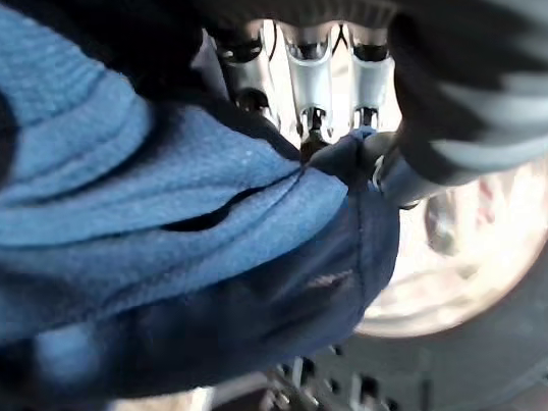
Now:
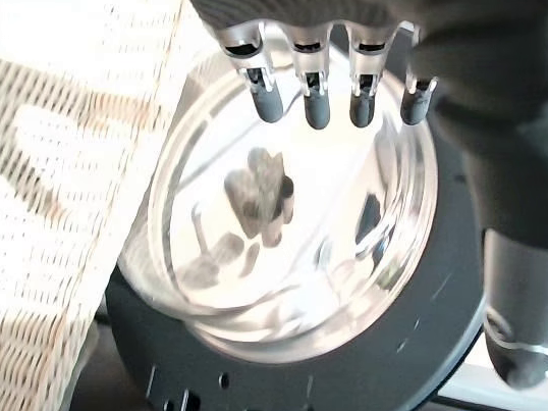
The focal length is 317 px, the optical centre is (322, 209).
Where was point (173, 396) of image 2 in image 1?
[287, 361]
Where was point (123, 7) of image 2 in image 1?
out of view
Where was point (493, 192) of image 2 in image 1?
on the gripper
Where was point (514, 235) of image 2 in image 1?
on the gripper
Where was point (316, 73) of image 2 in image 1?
moved
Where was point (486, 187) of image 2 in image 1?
on the gripper
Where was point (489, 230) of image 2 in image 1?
on the gripper
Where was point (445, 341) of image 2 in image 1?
out of view
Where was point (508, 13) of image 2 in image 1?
on the gripper
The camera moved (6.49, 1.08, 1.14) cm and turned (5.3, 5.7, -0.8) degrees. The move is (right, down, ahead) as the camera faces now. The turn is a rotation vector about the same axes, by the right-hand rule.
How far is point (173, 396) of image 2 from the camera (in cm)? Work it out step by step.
Same point in image 1: (287, 361)
Lens distortion: small
Corrected for the turn = (287, 361) rotated by (-5.3, -5.7, 0.8) degrees = (249, 401)
Parallax in x = 249 - 173 = 76 px
Pixels from centre = 249 - 322 = -73 px
Depth = (focal length * move right - pixels from centre * move ahead) / parallax = (317 * 6.49 - (-73) * 1.14) / 76 = (2057.33 - (-83.22)) / 76 = 2140.55 / 76 = 28.2 cm
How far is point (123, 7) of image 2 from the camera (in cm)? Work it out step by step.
Same point in image 1: out of view, so can't triangulate
Estimated depth ≈ 26.3 cm
